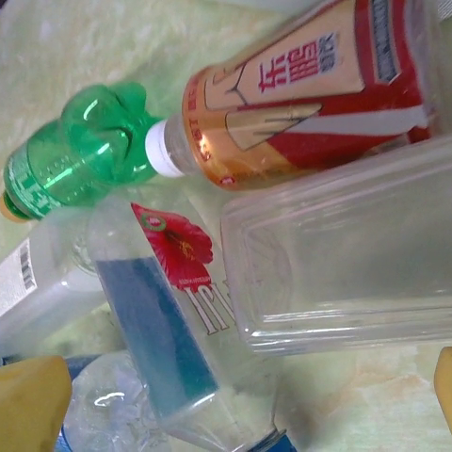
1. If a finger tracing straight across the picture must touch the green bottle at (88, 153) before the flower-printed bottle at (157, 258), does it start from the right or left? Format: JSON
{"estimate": "left"}
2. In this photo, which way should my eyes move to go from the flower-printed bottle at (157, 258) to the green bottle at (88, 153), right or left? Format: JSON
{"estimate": "left"}
